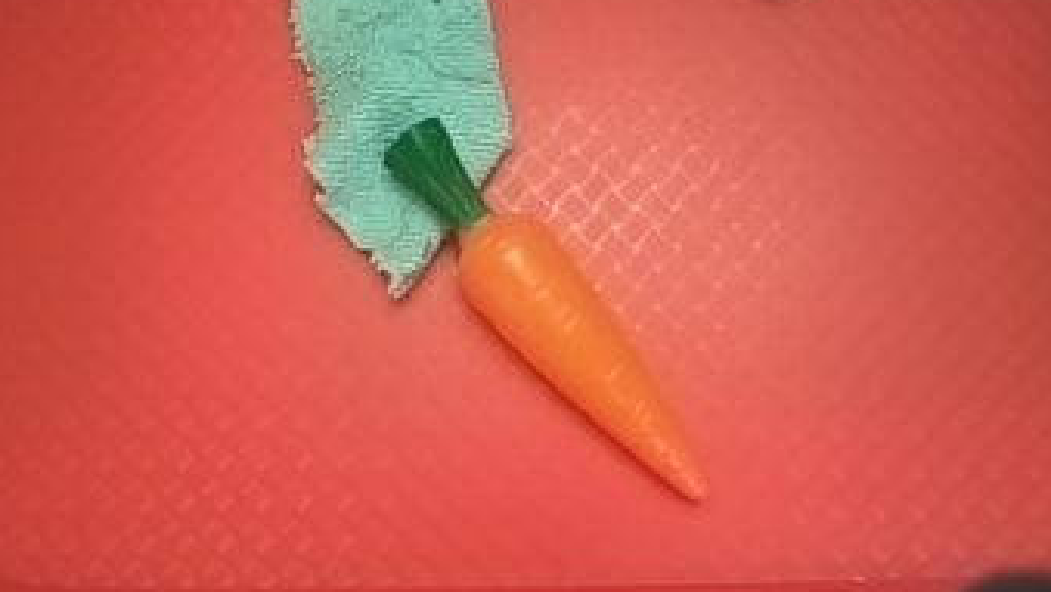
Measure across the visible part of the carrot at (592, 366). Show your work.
Real size ~ 12.8 cm
Edge pixels: (400, 135), (701, 497)
Size in the image = sqrt((701 - 400)**2 + (497 - 135)**2) = 471 px
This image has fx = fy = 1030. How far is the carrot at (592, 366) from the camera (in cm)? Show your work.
Distance = focal length * real size / size in the image = 1030 * 12.8 / 471 = 28.0 cm
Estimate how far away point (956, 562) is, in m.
0.292
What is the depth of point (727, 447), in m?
0.294
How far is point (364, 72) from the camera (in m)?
0.283
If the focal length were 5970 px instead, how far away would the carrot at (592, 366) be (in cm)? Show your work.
Distance = focal length * real size / size in the image = 5970 * 12.8 / 471 = 162.2 cm
